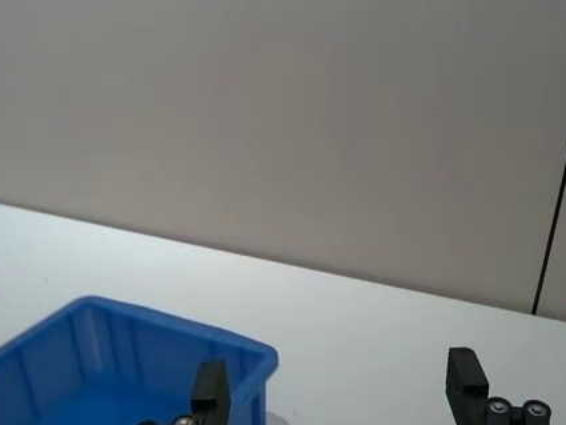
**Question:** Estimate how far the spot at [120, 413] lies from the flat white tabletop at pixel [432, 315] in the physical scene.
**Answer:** Around 0.304 m.

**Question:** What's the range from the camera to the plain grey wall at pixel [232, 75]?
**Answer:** Around 0.585 m.

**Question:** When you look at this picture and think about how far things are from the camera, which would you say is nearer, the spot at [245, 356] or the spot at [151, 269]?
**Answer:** The spot at [245, 356].

